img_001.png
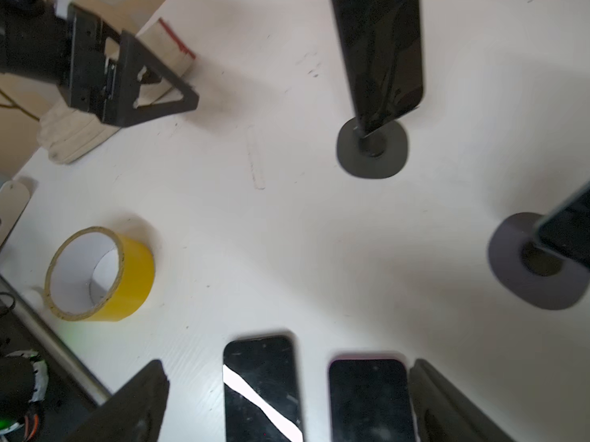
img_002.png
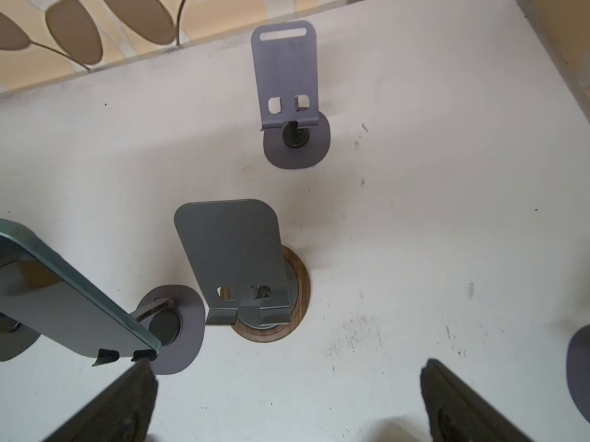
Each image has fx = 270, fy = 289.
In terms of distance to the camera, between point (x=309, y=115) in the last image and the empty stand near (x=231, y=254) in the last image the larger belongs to point (x=309, y=115) in the last image.
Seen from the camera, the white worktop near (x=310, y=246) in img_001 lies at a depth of 29.1 centimeters.
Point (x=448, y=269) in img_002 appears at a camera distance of 26.3 centimeters.
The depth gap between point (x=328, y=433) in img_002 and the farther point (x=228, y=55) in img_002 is 15.5 centimeters.
